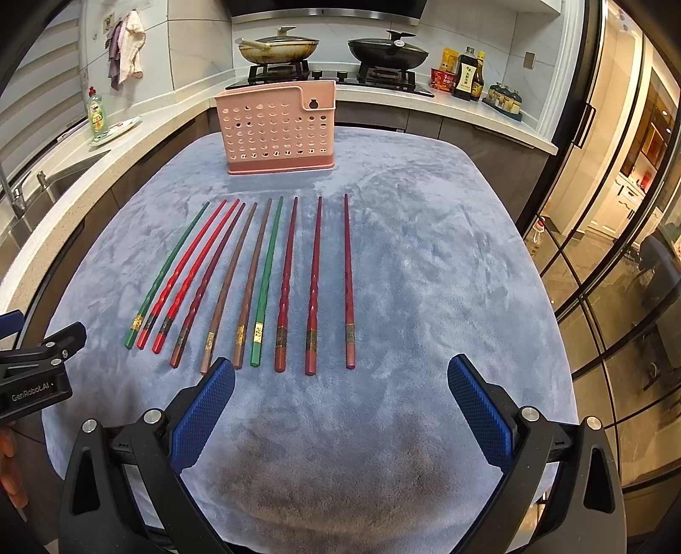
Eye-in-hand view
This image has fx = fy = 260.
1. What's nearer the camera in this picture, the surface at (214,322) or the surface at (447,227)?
the surface at (214,322)
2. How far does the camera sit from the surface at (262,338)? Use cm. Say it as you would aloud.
twenty-two centimetres
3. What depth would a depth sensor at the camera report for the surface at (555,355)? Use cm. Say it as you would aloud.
twenty-one centimetres
